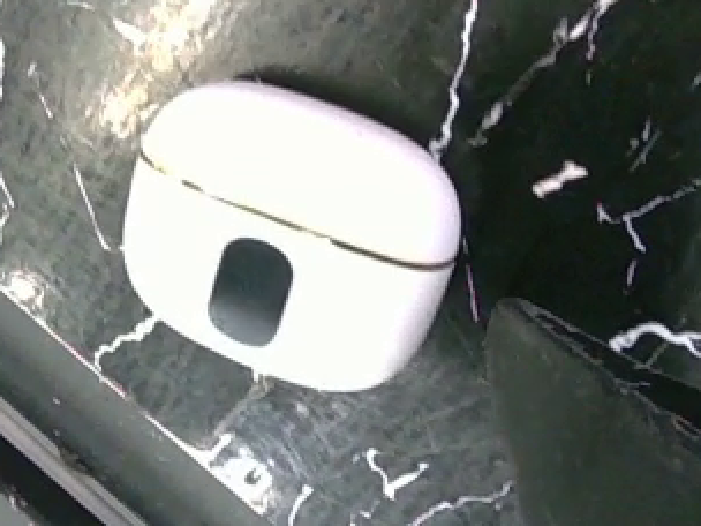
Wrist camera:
**Question:** Set the gripper width for the white charging case: how wide is it?
1. 4.2 inches 2. 2.1 inches 3. 8.3 inches
**Answer:** 2

